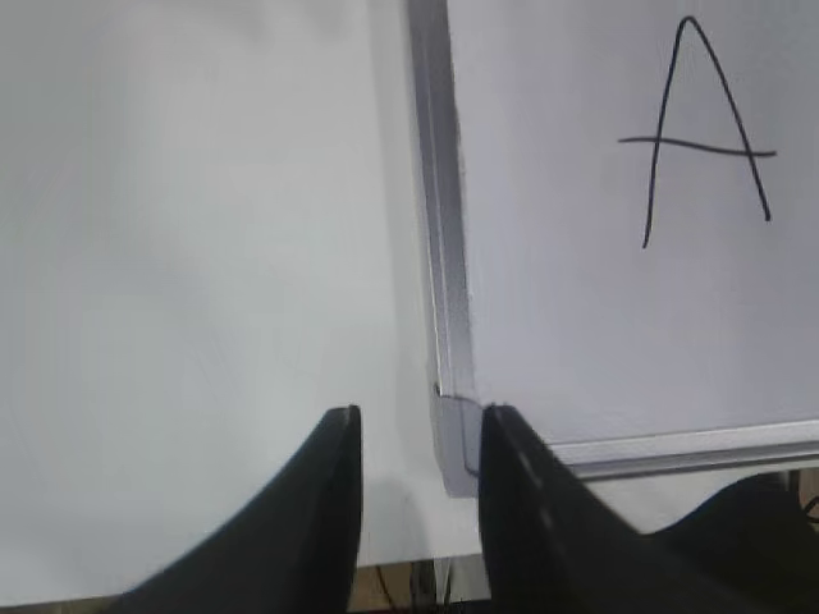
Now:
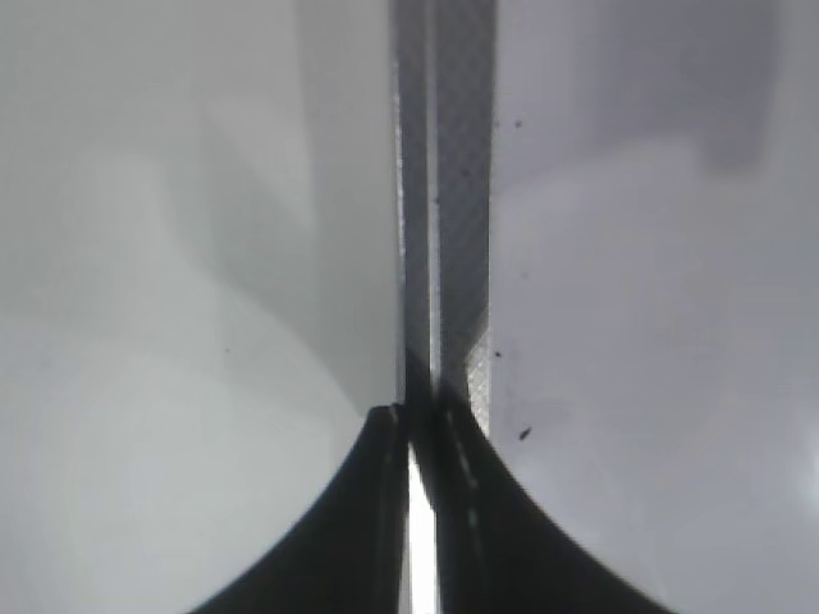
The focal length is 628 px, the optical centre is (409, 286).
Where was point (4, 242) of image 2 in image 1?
out of view
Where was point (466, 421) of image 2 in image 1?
on the gripper
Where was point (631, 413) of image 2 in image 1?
out of view
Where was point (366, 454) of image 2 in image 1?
on the gripper
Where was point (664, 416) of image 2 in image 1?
out of view
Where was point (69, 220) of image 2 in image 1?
out of view
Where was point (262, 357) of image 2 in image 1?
out of view
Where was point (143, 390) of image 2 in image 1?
out of view
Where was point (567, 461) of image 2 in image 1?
out of view
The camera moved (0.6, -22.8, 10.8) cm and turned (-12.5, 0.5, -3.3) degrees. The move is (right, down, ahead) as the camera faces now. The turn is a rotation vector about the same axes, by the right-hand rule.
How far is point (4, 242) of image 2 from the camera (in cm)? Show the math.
Same point in image 1: out of view, so can't triangulate
Estimated depth ≈ 10.6 cm
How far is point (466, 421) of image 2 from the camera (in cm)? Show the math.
Same point in image 1: it moves with the camera, so can't triangulate
Estimated depth ≈ 10.8 cm
